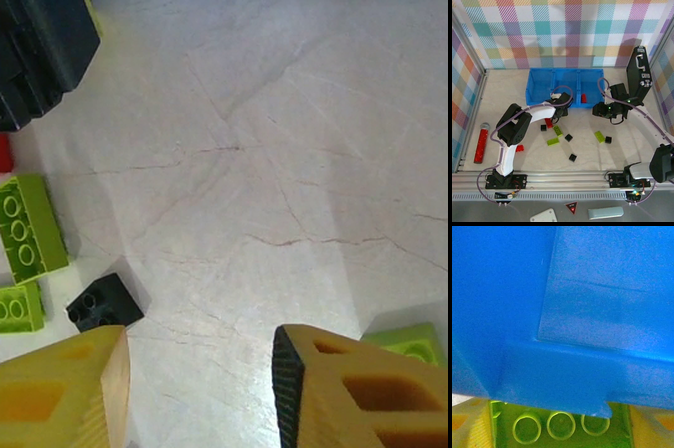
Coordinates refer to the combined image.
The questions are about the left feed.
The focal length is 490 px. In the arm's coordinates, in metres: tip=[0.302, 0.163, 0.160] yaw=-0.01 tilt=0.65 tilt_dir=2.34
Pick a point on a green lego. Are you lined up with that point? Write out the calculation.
Green lego: pixel (404, 342)
Where the gripper would land if lowered straight down: (354, 239)
Offset right in the image ≈ 0.023 m
Offset up in the image ≈ -0.039 m
Image right, in the arm's axes = (cos(yaw), sin(yaw)) = (cos(-0.01), sin(-0.01)) = (1.000, -0.010)
Image up, in the arm's axes = (-sin(yaw), cos(yaw)) = (0.010, 1.000)
Move = offset right × image right + offset up × image up = 0.023 × (1.000, -0.010) + (-0.039) × (0.010, 1.000) = (0.023, -0.039) m
Target = tip + move = (0.302, 0.163) + (0.023, -0.039) = (0.325, 0.124) m
Length of the move = √(0.023² + (-0.039)²) = 0.045 m
Lined up (within 0.02 m)? 0.045 ≥ 0.02, so no
